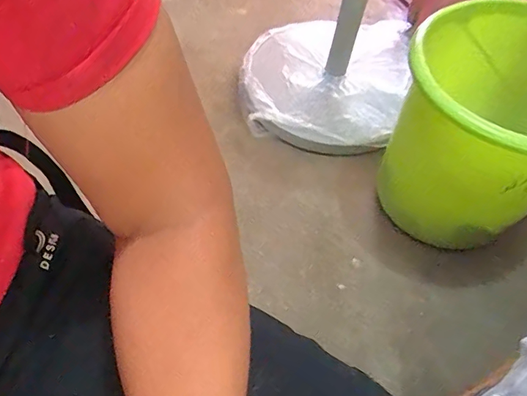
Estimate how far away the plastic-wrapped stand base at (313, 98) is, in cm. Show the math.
Edges: (238, 83), (410, 83)
Real span ~ 38.7 cm
Span in the image = 410 - 238 = 172 px
Focal length ~ 460 px
Depth = focal length * real span / span in the image = 460 * 38.7 / 172 = 103.5 cm
